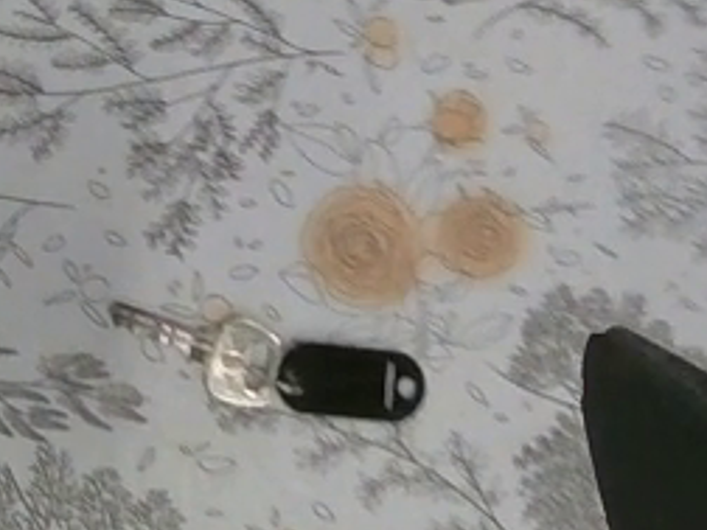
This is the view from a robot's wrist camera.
(1) The separate black tag at 321,379 less wide than 1.4 inches?
Options: No | Yes
Solution: Yes
(2) distance camera the separate black tag at 321,379
Options: 7.0 inches | 13.0 inches
Solution: 13.0 inches
